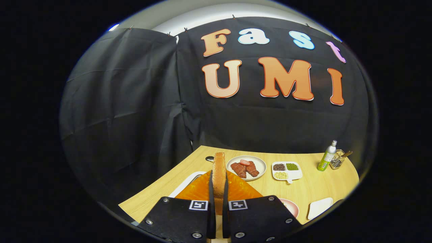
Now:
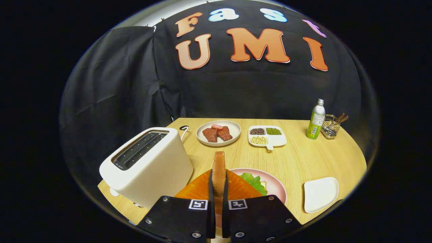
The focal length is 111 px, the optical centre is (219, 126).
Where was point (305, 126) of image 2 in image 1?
[317, 160]
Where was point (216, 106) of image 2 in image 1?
[238, 137]
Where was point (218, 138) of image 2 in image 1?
[247, 173]
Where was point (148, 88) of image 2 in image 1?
[170, 109]
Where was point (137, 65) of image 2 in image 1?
[160, 83]
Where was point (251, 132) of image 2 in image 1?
[274, 168]
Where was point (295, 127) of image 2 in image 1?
[309, 161]
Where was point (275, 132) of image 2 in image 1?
[293, 168]
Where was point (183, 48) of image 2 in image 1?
[210, 72]
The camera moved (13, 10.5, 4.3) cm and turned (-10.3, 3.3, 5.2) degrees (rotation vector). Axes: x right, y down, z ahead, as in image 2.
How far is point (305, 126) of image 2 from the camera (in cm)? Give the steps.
Match in image 1: (317, 160)
Lens distortion: too large to triangulate
Depth ≈ 50.0 cm
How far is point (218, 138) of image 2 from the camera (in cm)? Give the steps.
Match in image 1: (247, 173)
Lens distortion: too large to triangulate
Depth ≈ 49.1 cm
